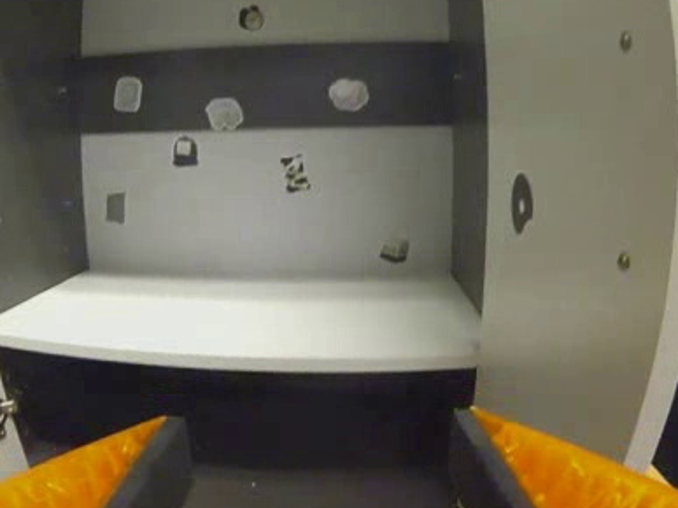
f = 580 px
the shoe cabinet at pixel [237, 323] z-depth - 22 inches
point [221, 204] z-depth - 29 inches
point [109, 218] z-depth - 29 inches
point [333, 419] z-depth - 27 inches
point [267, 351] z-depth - 19 inches
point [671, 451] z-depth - 41 inches
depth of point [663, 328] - 7 inches
